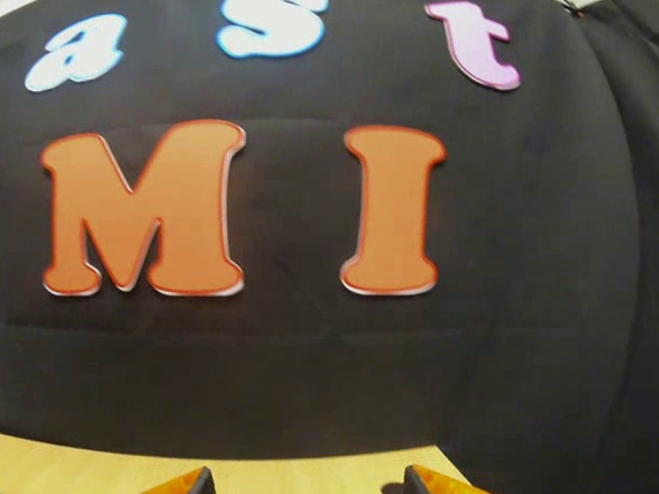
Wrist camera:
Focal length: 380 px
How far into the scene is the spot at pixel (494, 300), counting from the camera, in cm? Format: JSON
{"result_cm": 62.9}
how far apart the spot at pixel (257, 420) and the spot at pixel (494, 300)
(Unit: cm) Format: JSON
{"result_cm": 50.1}
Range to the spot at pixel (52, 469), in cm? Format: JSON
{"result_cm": 44.7}
